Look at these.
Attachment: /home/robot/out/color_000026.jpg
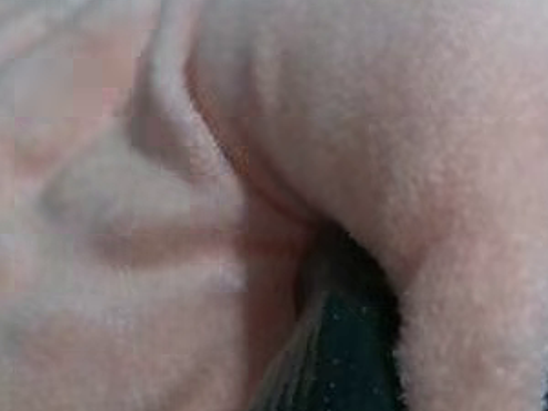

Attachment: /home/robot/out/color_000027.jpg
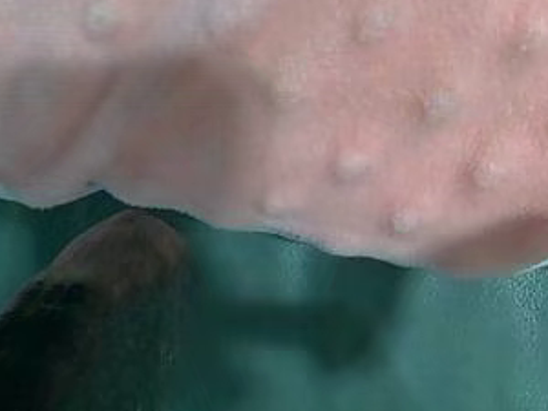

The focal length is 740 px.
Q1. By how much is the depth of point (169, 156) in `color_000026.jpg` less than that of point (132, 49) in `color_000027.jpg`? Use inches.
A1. 1.0 in

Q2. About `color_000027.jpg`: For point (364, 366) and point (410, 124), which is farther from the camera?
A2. point (364, 366)

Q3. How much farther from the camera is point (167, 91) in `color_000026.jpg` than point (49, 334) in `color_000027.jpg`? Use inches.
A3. 1.5 in

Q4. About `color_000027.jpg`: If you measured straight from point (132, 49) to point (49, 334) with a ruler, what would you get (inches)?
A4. 2.8 in

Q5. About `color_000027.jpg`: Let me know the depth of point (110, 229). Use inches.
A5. 3.9 in

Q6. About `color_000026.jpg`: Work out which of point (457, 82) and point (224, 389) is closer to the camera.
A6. point (457, 82)

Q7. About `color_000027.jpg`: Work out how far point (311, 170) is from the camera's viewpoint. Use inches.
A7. 5.1 in

